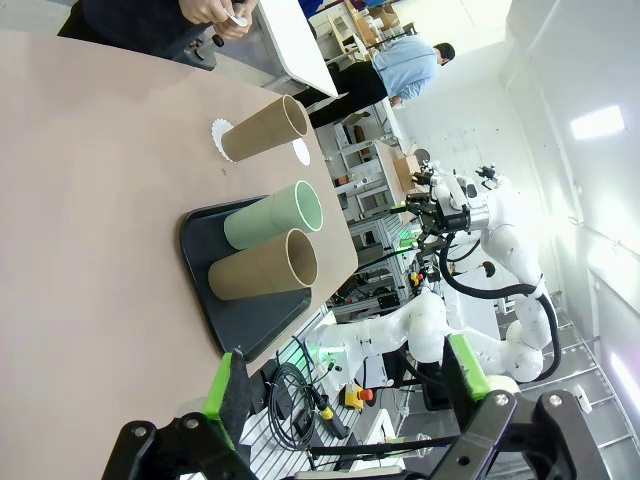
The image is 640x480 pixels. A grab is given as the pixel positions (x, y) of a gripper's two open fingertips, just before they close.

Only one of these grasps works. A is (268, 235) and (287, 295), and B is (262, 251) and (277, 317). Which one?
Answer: A

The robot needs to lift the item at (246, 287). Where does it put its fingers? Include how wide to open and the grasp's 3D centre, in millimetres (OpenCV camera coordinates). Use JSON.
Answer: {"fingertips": [[271, 233], [285, 294]], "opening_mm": 90, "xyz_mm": [-59, 28, 510]}

